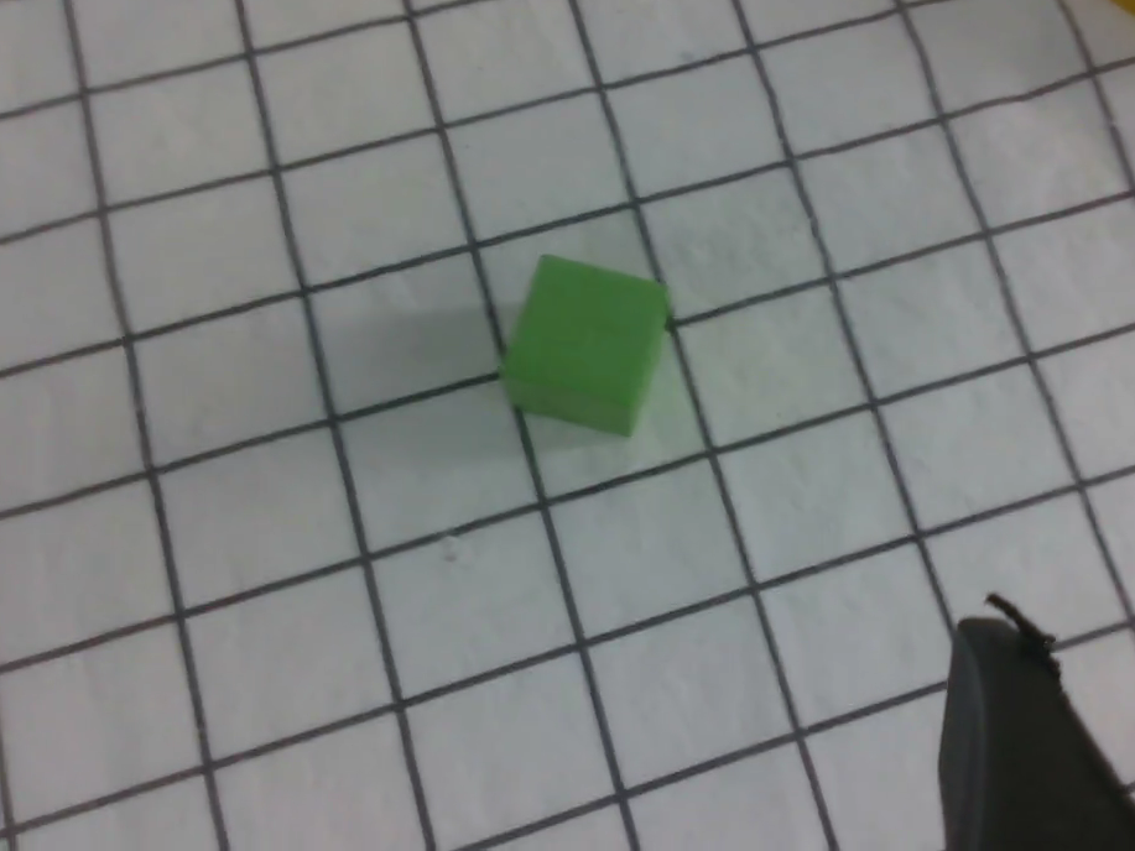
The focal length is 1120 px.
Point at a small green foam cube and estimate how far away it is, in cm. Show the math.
Position in the image: (583, 344)
Endpoints: (513, 327), (657, 364)
Apparent size = sqrt((657 - 513)^2 + (364 - 327)^2) = 149 px
Actual size: about 3.7 cm
Depth = focal length * actual size / apparent size = 1120 * 3.7 / 149 = 27.8 cm
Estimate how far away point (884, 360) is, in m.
0.323
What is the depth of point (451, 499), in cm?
30.4
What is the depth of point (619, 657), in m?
0.297
